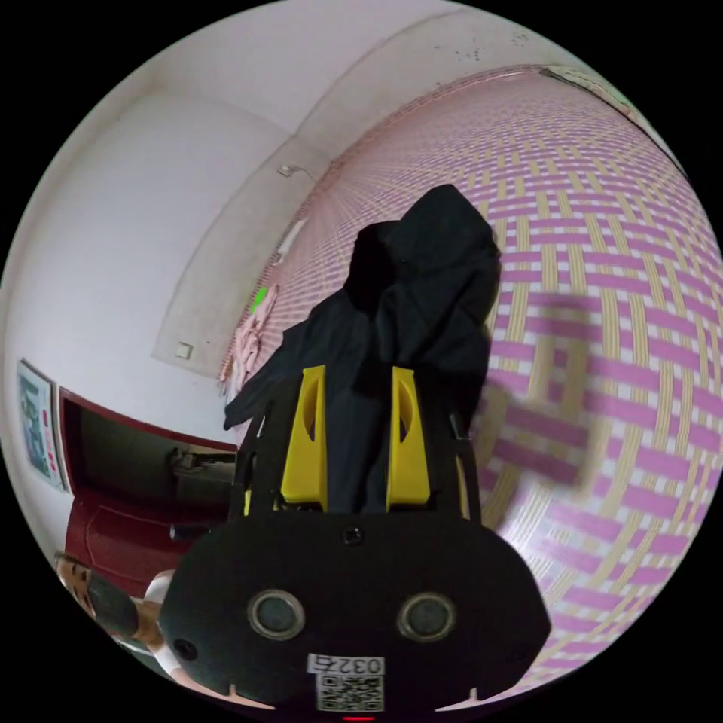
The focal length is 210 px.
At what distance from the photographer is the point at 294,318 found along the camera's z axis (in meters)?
0.667

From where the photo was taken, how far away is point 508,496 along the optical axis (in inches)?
5.41

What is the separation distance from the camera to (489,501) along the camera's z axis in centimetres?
14.8

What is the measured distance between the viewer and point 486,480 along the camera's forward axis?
157 mm

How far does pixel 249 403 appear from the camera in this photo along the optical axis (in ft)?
2.260
